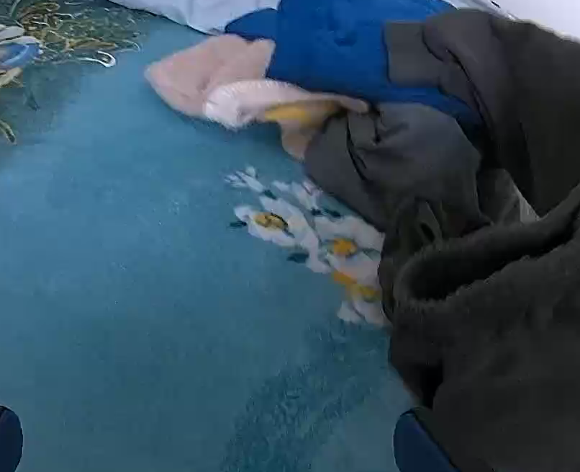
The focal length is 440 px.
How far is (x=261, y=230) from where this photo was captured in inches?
13.49

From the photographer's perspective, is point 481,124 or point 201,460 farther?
point 481,124

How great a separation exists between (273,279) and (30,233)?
0.178 metres

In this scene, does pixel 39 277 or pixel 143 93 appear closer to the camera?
pixel 39 277

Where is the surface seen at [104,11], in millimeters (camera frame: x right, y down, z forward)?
(-232, -311, 505)

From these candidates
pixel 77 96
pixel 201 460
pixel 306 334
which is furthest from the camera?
pixel 77 96

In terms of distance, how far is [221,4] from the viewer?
0.507 m

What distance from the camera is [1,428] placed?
0.077 m

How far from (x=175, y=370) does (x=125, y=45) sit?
38.9 cm

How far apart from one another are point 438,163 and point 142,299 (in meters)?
0.272

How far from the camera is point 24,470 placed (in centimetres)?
18.0

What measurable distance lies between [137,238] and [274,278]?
10.3 cm

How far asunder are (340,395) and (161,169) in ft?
0.734

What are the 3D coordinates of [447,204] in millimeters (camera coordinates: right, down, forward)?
(141, -30, 375)

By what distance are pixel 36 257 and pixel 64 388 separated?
0.098 metres

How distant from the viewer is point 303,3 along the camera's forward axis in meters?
0.494

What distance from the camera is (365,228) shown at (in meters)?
0.381

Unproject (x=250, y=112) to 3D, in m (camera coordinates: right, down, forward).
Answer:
(-0.031, -0.109, 0.377)

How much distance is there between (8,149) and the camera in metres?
0.315

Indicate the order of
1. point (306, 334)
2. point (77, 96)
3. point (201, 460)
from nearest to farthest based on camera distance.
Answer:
point (201, 460) → point (306, 334) → point (77, 96)

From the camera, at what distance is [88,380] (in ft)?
0.744

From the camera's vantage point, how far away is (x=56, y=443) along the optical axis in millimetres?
197

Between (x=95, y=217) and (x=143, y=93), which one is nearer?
(x=95, y=217)
